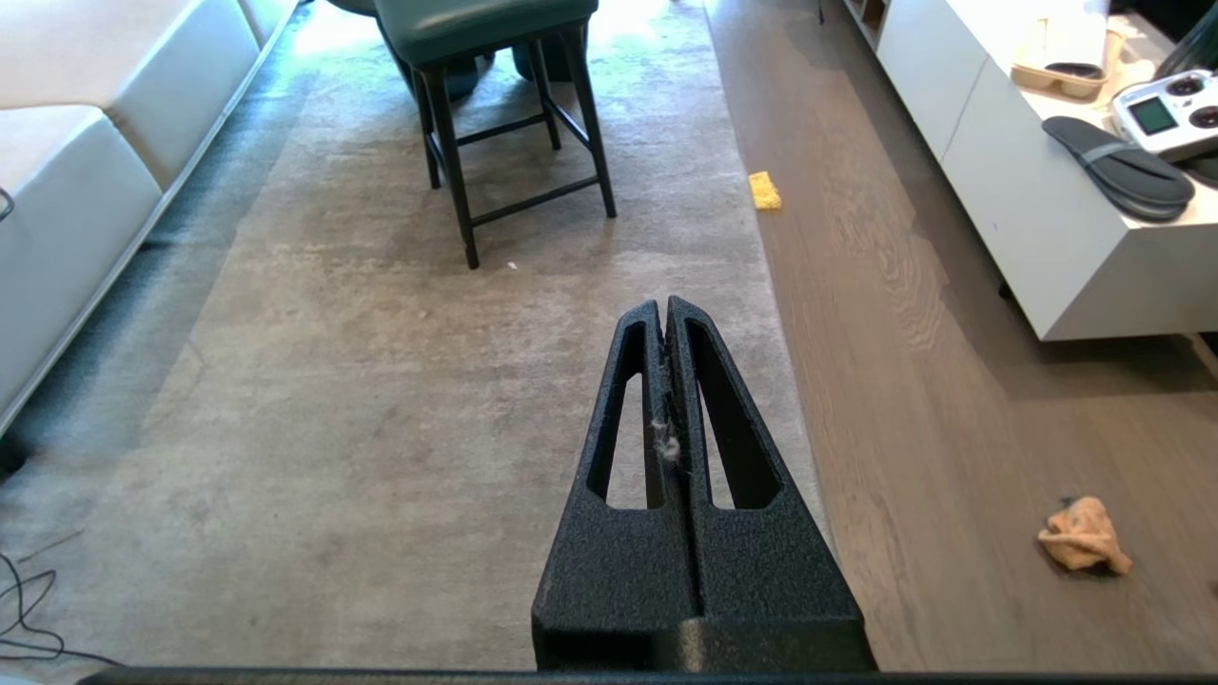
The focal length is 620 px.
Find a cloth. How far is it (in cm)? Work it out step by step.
Location: (1082, 537)
Edges: (1059, 564), (1113, 529)
Size in the image = √((1113 − 1059)² + (564 − 529)²) = 64 px
Real size ≈ 10.9 cm
Distance from the camera = focal length × real size ÷ size in the image = 620 × 10.9 ÷ 64 = 105.6 cm
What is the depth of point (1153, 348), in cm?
132.1
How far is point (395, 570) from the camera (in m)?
1.111
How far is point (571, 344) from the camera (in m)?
1.401
